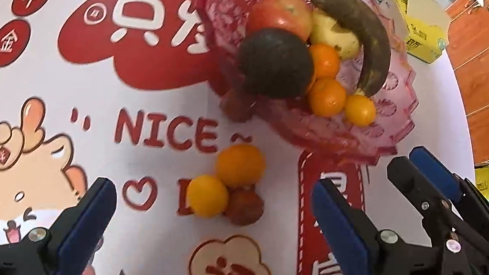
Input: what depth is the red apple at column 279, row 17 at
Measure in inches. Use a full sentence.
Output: The depth of the red apple at column 279, row 17 is 9.2 in.
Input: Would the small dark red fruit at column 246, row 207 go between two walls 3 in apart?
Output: Yes.
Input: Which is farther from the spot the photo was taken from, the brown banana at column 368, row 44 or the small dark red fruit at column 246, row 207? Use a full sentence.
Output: Measured from the camera, the farther of the brown banana at column 368, row 44 and the small dark red fruit at column 246, row 207 is the brown banana.
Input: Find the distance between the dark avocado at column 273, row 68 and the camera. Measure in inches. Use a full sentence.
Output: The depth of the dark avocado at column 273, row 68 is 7.2 in.
